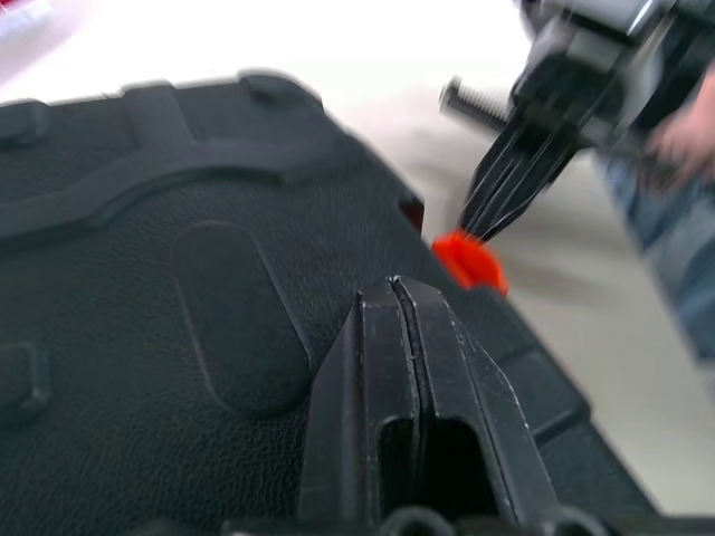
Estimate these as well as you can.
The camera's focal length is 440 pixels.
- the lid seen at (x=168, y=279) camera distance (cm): 11
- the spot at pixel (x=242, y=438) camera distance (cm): 8
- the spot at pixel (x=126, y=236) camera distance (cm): 12
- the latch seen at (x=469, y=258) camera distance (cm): 13
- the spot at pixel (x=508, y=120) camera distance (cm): 21
